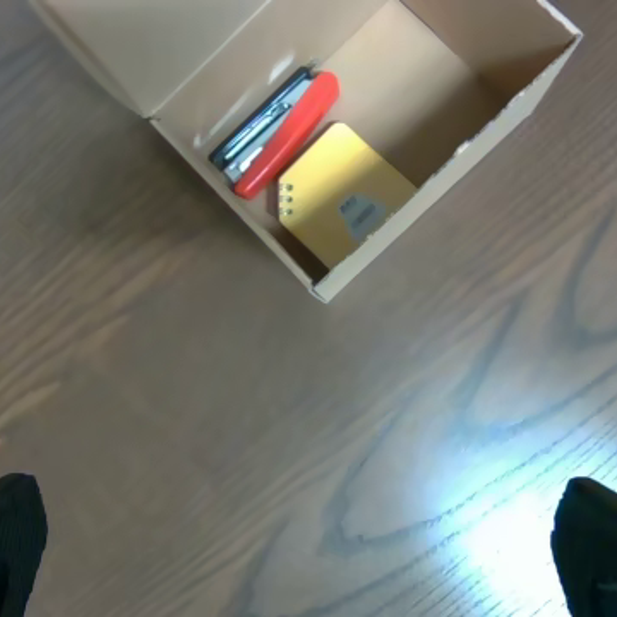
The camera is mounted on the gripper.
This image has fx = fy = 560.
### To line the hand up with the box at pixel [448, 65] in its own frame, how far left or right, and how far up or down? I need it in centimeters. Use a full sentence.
Aligning the claw with the box at pixel [448, 65] in the gripper frame takes 10.8 cm to the right and 5.4 cm up.

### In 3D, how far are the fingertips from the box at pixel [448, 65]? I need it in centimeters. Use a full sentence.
From the fingertips, the distance to the box at pixel [448, 65] comes to 37.4 cm.

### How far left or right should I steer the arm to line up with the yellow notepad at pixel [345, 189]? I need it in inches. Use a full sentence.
The left-right offset of the yellow notepad at pixel [345, 189] with respect to the end effector is 1.4 in to the right.

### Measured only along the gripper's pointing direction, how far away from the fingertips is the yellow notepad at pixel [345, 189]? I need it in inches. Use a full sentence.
In the gripper's forward direction, the gap from the tips to the yellow notepad at pixel [345, 189] measures 12.0 in.

